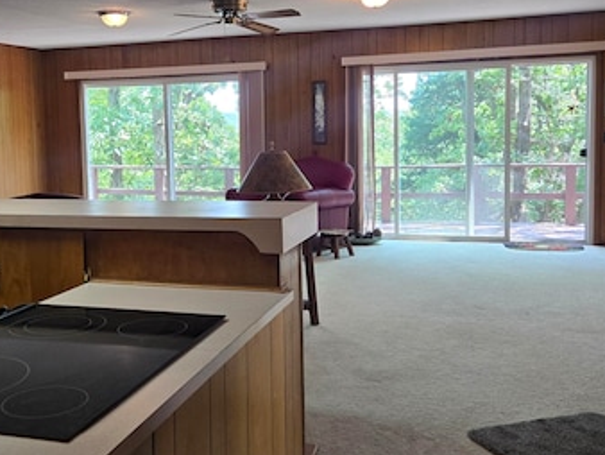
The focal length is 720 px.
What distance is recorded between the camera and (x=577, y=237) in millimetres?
7824

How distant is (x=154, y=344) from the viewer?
1488 millimetres

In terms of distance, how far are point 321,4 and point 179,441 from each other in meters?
5.33

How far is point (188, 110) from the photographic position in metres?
8.61

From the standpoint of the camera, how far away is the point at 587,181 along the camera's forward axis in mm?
7614

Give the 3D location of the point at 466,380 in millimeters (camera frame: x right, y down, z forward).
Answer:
(800, 752, 3706)

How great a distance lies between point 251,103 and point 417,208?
2.25 m

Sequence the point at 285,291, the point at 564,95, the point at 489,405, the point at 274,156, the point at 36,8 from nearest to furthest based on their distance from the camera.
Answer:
the point at 285,291, the point at 489,405, the point at 274,156, the point at 36,8, the point at 564,95

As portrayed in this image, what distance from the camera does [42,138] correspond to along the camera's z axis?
9.05m

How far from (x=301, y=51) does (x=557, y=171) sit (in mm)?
3019

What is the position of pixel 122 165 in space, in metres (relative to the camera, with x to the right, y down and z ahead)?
(-2.30, -0.79, 8.97)

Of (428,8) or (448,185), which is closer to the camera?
(428,8)

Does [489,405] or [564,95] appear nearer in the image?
[489,405]

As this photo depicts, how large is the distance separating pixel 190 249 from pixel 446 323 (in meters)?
3.01

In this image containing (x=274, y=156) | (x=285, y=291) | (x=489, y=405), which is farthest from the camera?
(x=274, y=156)

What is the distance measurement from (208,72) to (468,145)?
3.05m

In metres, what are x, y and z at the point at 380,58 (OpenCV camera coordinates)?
(0.83, -1.84, 7.85)

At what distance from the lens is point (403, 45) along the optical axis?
307 inches

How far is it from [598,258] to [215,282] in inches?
221

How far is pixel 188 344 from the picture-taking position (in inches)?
58.5

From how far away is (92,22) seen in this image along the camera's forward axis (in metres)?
6.67

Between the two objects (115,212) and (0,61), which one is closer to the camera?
(115,212)

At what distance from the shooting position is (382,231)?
8230 mm
